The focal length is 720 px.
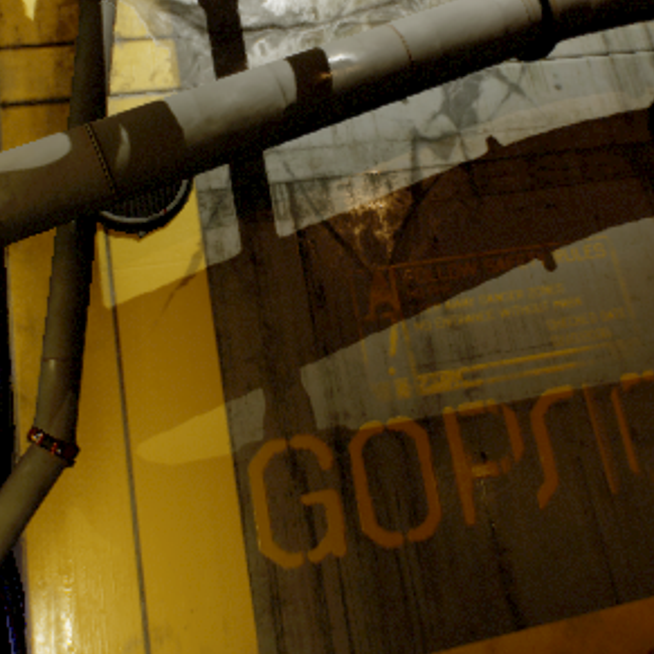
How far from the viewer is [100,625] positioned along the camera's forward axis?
4.64 meters

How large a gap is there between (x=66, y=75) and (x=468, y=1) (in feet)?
9.66

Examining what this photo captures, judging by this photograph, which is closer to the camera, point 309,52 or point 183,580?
point 309,52

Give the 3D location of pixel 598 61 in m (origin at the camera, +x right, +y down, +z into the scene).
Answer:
(2.33, -2.30, 5.99)

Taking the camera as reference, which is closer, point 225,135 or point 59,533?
point 225,135

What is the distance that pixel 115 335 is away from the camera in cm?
487

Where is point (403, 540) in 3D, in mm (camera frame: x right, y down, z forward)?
(487, 1344, 5090)

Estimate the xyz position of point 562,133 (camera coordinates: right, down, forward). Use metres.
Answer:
(1.93, -1.61, 5.80)

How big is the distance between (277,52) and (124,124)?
201 cm

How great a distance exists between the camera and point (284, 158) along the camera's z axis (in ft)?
17.3

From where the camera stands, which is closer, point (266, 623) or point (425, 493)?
point (266, 623)

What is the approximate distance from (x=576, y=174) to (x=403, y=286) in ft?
5.84

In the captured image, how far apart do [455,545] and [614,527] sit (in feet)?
3.83

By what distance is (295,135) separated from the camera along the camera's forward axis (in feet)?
14.1

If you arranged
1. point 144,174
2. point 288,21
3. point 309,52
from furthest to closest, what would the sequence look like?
1. point 288,21
2. point 309,52
3. point 144,174

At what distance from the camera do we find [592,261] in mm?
5682

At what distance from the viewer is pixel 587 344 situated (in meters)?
5.57

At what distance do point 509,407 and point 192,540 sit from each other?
2347 mm

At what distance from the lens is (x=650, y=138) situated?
5.97 m

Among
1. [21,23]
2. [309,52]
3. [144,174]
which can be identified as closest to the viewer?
[144,174]

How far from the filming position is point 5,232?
377 centimetres

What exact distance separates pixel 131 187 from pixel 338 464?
2328mm

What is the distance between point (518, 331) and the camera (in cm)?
547
